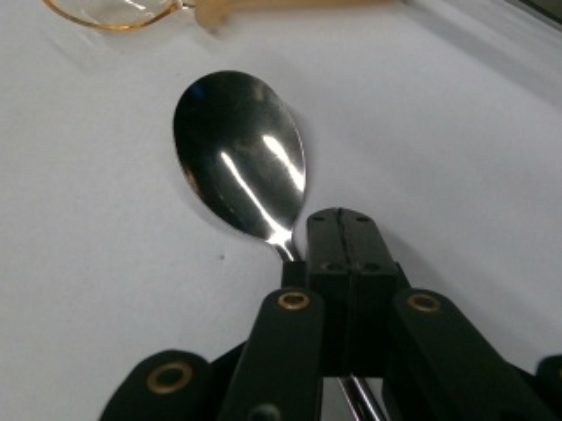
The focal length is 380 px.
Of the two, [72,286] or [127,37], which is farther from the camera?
[127,37]

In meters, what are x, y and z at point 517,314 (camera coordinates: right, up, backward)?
(0.064, -0.028, -0.100)

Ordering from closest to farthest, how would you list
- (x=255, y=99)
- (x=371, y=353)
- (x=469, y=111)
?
(x=371, y=353) → (x=255, y=99) → (x=469, y=111)

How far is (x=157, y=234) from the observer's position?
117 millimetres

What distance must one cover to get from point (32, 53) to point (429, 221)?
0.496ft

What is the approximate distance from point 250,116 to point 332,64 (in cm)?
5.0

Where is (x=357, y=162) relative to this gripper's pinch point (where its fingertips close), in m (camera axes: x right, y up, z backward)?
(0.010, 0.022, -0.007)

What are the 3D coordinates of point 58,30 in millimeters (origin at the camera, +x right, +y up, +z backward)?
(-83, 67, -146)

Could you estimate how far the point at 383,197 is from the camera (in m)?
0.114

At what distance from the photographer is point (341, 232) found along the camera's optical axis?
0.086 meters

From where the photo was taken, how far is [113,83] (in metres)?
0.136

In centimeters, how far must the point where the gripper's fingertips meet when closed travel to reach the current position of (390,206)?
2.1

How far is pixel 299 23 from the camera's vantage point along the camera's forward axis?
139mm

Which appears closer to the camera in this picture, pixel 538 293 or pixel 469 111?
pixel 538 293

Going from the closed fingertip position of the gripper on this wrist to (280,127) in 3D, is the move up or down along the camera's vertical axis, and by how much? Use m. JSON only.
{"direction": "up", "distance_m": 0.028}

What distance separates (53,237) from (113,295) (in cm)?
2.7

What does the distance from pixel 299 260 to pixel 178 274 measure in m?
0.042

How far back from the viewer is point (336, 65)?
5.17 inches

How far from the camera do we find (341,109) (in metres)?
0.126

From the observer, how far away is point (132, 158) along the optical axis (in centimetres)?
12.6

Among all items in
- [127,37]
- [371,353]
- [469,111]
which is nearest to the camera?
[371,353]

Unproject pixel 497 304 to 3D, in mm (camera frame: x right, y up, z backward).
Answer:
(60, -26, -102)

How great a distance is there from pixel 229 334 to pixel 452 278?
0.210 feet

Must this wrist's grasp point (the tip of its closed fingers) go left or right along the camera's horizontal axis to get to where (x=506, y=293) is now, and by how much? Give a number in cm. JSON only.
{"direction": "right", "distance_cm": 4.8}

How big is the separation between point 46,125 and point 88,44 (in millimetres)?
35

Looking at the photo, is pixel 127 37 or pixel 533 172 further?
pixel 127 37

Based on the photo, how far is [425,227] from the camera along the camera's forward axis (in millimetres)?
110
